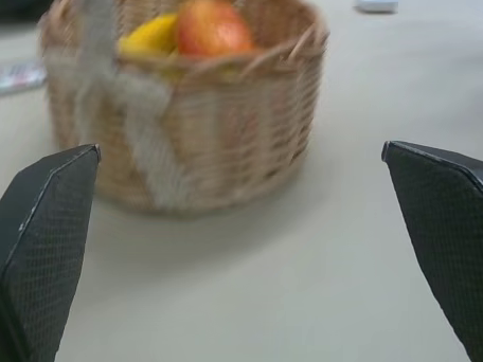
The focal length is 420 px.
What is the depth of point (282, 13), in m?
0.33
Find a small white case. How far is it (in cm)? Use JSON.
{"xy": [372, 2], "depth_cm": 58.2}
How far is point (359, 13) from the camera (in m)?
0.61
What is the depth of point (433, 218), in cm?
8.2
